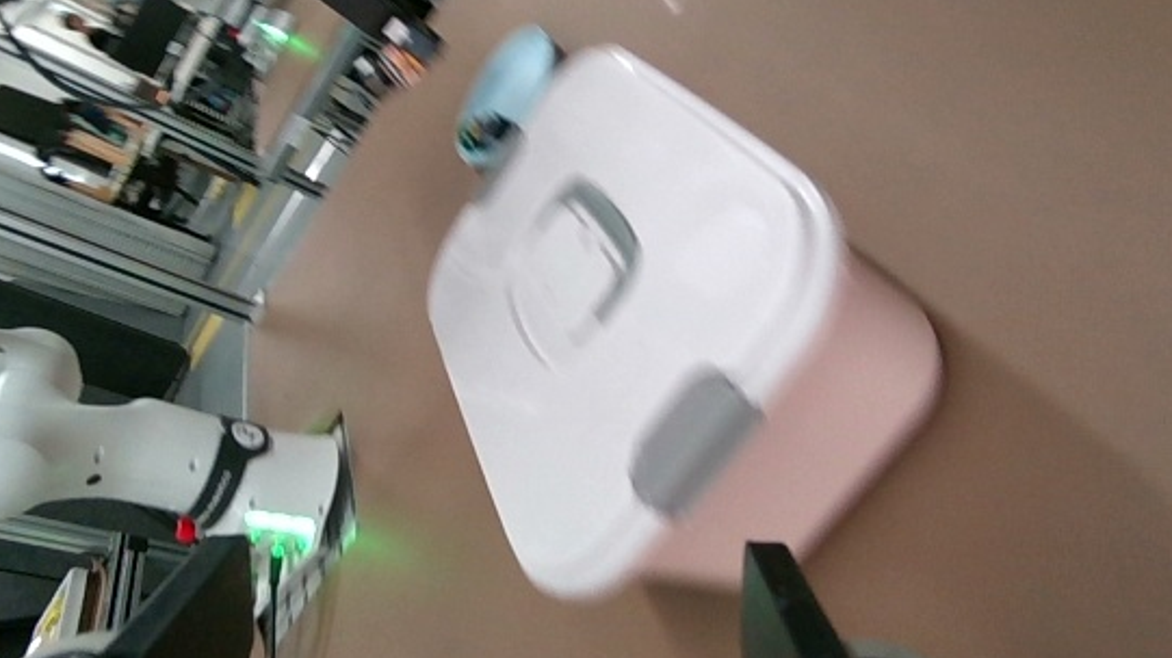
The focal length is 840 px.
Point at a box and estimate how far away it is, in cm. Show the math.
Position in the image: (659, 332)
Endpoints: (501, 521), (804, 173)
Span in pixels = sqrt((804 - 501)**2 + (521 - 173)**2) = 461 px
True span ~ 23.1 cm
Distance from the camera = focal length * true span / span in pixels = 840 * 23.1 / 461 = 42.1 cm
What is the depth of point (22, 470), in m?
0.76
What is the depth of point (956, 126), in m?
0.52
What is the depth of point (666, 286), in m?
0.41
